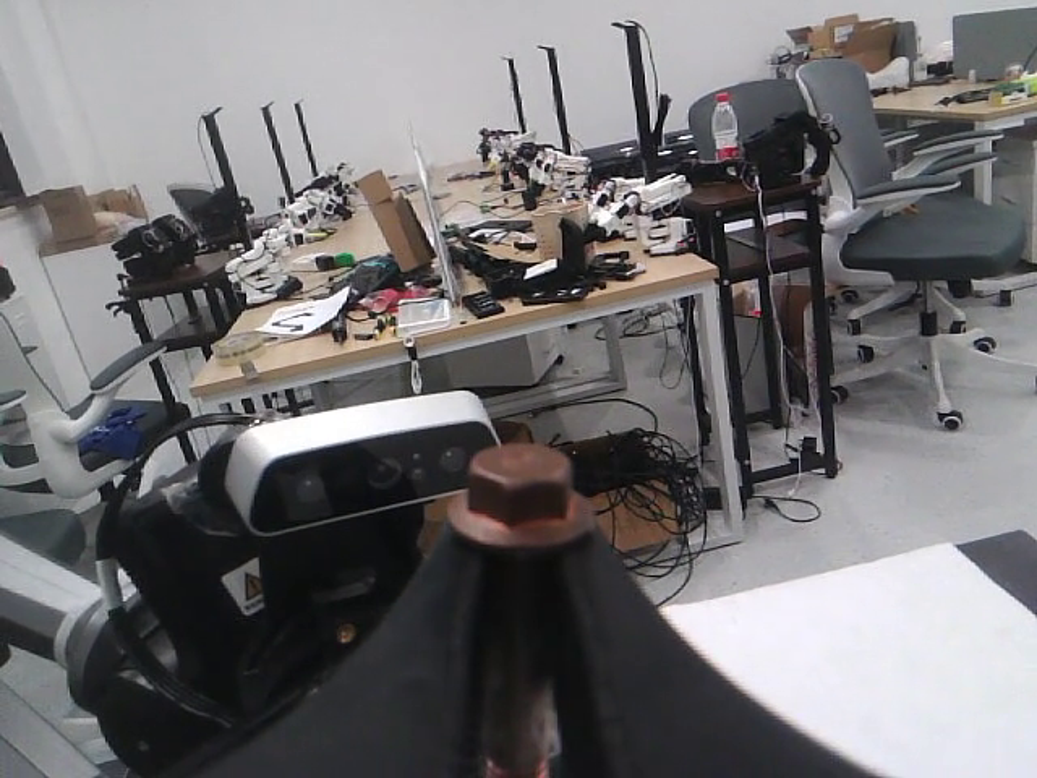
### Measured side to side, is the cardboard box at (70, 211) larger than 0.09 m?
yes

